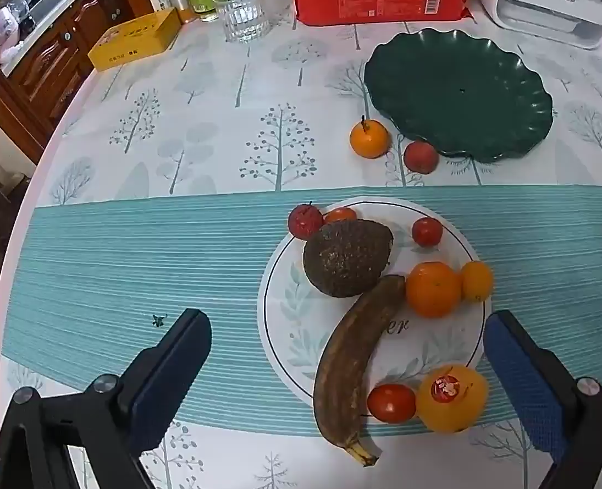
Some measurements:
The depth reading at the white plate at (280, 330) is 28.7 centimeters.
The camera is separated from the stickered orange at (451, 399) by 19.4 centimeters.
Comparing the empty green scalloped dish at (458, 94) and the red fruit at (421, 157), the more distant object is the empty green scalloped dish.
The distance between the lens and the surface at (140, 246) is 34.5 centimeters.
